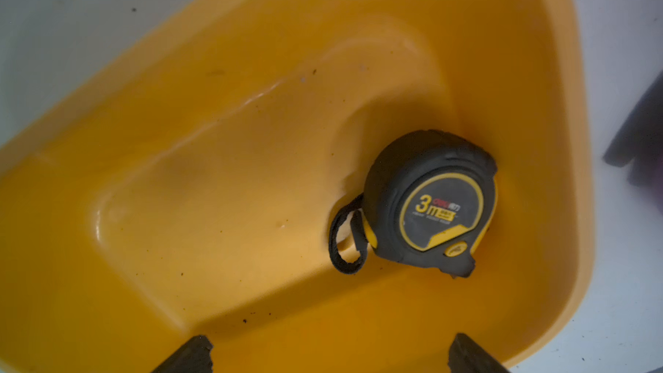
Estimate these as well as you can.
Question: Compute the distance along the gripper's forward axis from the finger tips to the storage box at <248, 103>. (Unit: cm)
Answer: 6.8 cm

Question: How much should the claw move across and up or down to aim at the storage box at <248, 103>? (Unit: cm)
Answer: left: 4.0 cm, then up: 7.6 cm

